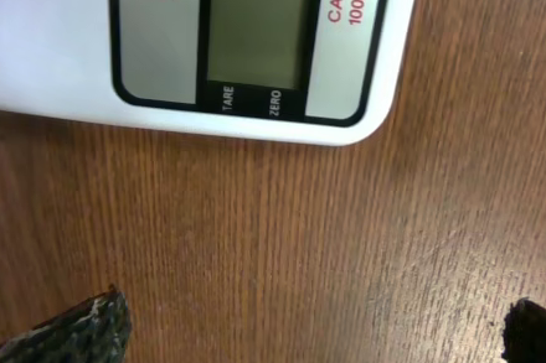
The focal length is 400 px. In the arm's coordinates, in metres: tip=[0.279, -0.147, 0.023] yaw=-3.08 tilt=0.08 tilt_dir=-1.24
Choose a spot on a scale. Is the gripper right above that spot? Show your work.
Scale: pixel (240, 45)
Spot straight below the gripper: (324, 243)
Gap right in the picture ~ -0.017 m
Gap up in the picture ~ 0.061 m
Picture right, in the arm's axes = (cos(yaw), sin(yaw)) = (cos(-3.08), sin(-3.08)) = (-0.998, -0.062)
Picture up, in the arm's axes = (-sin(yaw), cos(yaw)) = (0.062, -0.998)
Move = gap right * picture right + gap up * picture up = -0.017 * (-0.998, -0.062) + 0.061 * (0.062, -0.998) = (0.021, -0.060) m
New position = tip + move = (0.279, -0.147) + (0.021, -0.060) = (0.300, -0.207) m
Distance to move = sqrt(0.021**2 + (-0.060)**2) = 0.064 m
Lined up (within 0.02 m)? 0.064 >= 0.02, so no
